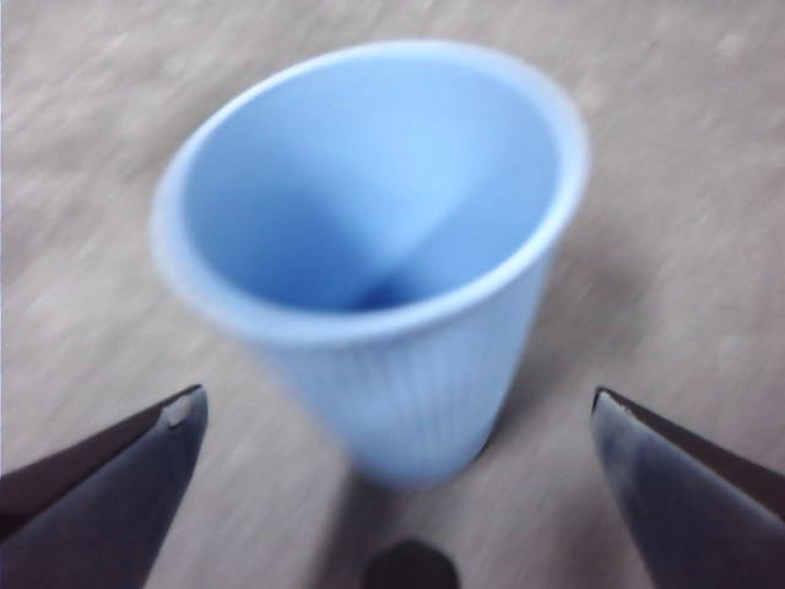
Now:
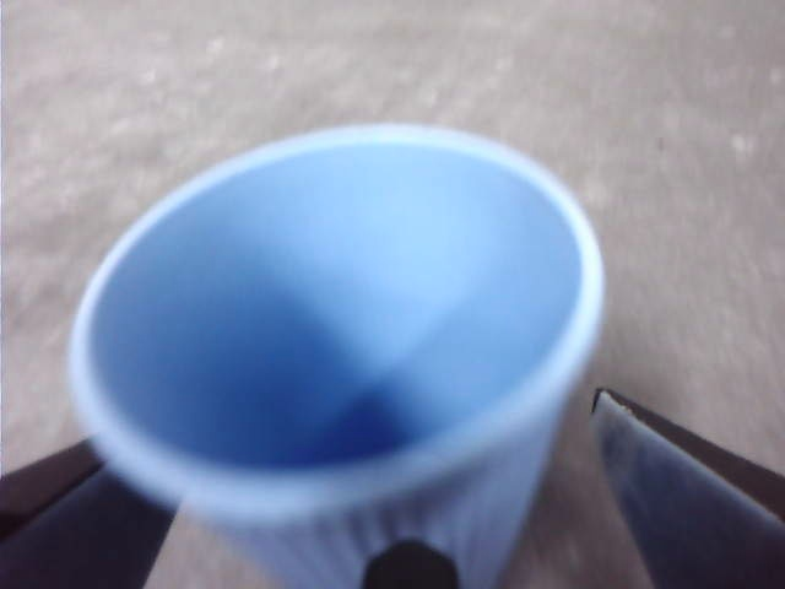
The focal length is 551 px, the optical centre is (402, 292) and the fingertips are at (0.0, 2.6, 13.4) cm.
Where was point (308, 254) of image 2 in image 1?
[329, 161]
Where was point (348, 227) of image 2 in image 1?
[363, 136]
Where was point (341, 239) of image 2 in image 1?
[357, 147]
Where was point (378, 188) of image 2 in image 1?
[389, 100]
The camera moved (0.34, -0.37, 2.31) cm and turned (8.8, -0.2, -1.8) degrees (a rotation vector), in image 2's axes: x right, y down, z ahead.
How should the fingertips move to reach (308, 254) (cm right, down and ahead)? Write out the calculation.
In image 1: (329, 161)
Lens distortion: small
Corrected for the turn = (329, 161) rotated by (-8.8, 0.2, 1.8) degrees = (335, 246)
Disparity in x = 335 − 308 = 27 px
Pixels from centre = 335 − 402 = -67 px
Depth = (focal length × move right − pixels from centre × move ahead) ÷ disparity = (551 × 0.34 − (-67) × 2.31) ÷ 27 = (187.34 − (-154.77)) ÷ 27 = 342.11 ÷ 27 = 12.7 cm
Right of the camera = (x − centre x) × depth ÷ focal length = (308 − 402) × 12.7 ÷ 551 = -2.2 cm
Down from the camera = (y − centre y) × depth ÷ focal length = (254 − 292) × 12.7 ÷ 551 = -0.9 cm
From the fingertips = (right, down, depth) − fingertips = (-2.2, -0.9, 12.7) − (0.0, 2.6, 13.4) = (-2.2, -3.5, -0.7) cm
Between the fingers? no
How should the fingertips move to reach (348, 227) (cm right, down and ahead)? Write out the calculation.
In image 1: (363, 136)
Lens distortion: small
Corrected for the turn = (363, 136) rotated by (-8.8, 0.2, 1.8) degrees = (370, 223)
Disparity in x = 370 − 348 = 22 px
Pixels from centre = 370 − 402 = -32 px
Depth = (focal length × move right − pixels from centre × move ahead) ÷ disparity = (551 × 0.34 − (-32) × 2.31) ÷ 22 = (187.34 − (-73.92)) ÷ 22 = 261.26 ÷ 22 = 11.9 cm
Right of the camera = (x − centre x) × depth ÷ focal length = (348 − 402) × 11.9 ÷ 551 = -1.2 cm
Down from the camera = (y − centre y) × depth ÷ focal length = (227 − 292) × 11.9 ÷ 551 = -1.4 cm
From the fingertips = (right, down, depth) − fingertips = (-1.2, -1.4, 11.9) − (0.0, 2.6, 13.4) = (-1.2, -4.0, -1.5) cm
Between the fingers? no
